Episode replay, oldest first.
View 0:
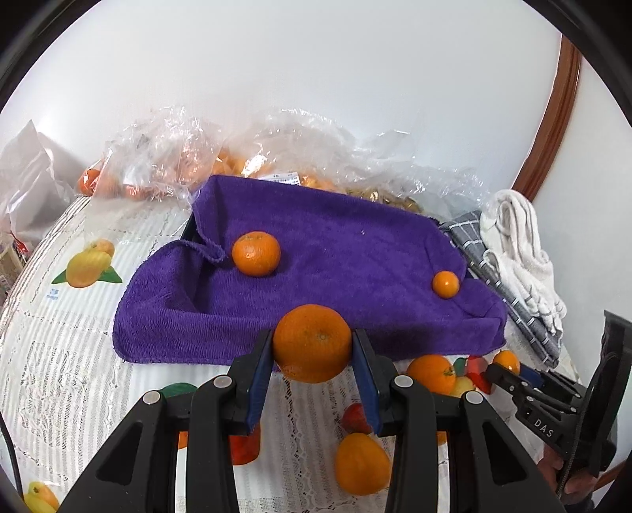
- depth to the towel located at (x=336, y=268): 10 inches
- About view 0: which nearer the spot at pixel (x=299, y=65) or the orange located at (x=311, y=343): the orange located at (x=311, y=343)
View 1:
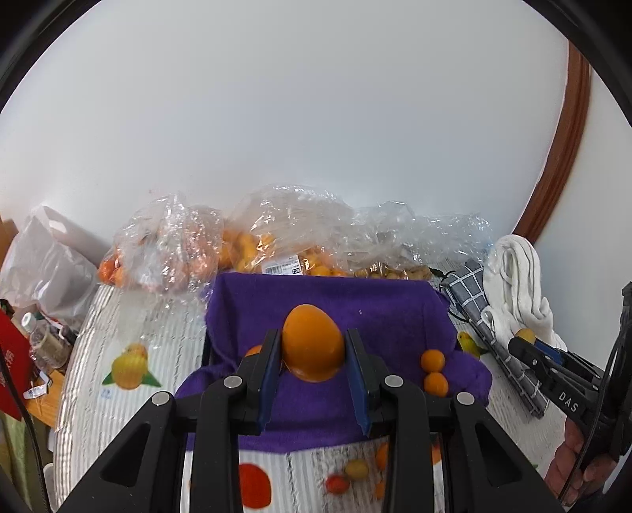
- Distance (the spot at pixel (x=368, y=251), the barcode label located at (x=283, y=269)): 5 inches
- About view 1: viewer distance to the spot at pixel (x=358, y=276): 15 inches
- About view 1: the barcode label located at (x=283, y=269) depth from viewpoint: 14 inches
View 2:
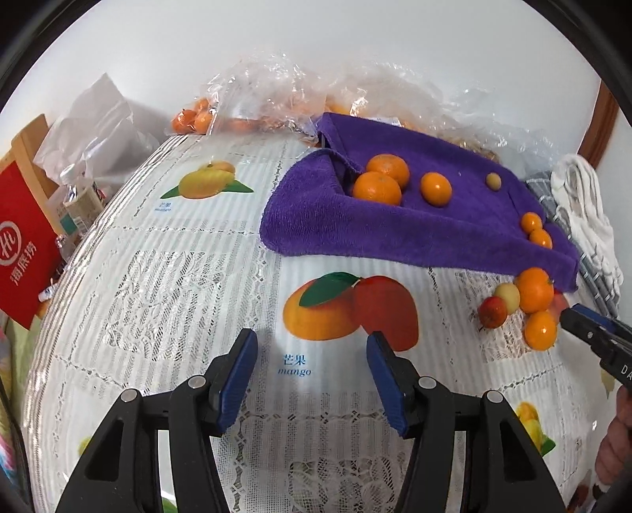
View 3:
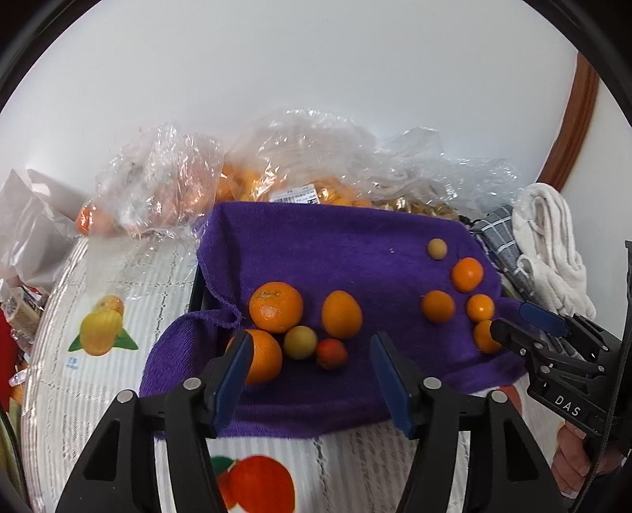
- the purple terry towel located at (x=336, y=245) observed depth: 11 inches
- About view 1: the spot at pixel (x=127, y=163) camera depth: 11 inches
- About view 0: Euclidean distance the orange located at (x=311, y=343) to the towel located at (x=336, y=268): 6 inches
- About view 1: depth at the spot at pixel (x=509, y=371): 11 inches
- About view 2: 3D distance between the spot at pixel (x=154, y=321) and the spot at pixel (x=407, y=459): 6 inches
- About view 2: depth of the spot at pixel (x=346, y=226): 6 inches
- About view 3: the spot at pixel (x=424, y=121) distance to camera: 12 inches
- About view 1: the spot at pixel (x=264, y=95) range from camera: 11 inches
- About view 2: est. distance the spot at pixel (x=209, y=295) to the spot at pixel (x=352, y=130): 10 inches
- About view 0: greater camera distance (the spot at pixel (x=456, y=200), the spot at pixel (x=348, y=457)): the spot at pixel (x=456, y=200)
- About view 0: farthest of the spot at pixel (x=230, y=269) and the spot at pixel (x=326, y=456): the spot at pixel (x=230, y=269)
